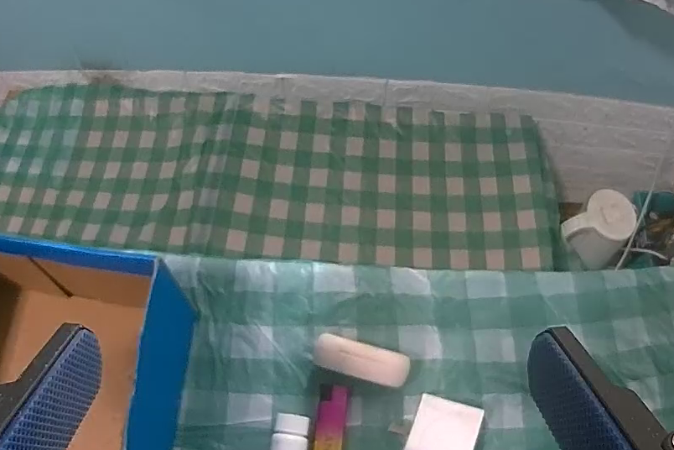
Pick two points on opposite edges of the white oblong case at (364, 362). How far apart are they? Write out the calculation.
Physical size ≈ 7.4 cm
Edge pixels: (313, 347), (408, 375)
Size in the image = √((408 - 313)² + (375 - 347)²) = 99 px
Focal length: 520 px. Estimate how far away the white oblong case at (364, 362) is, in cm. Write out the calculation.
Depth = focal length · physical size / size in the image = 520 · 7.4 / 99 = 38.9 cm
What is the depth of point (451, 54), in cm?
85.5
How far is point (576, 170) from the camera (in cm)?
106.0
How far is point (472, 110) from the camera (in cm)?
94.9
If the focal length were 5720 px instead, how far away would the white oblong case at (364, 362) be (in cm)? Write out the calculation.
Depth = focal length · physical size / size in the image = 5720 · 7.4 / 99 = 427.6 cm
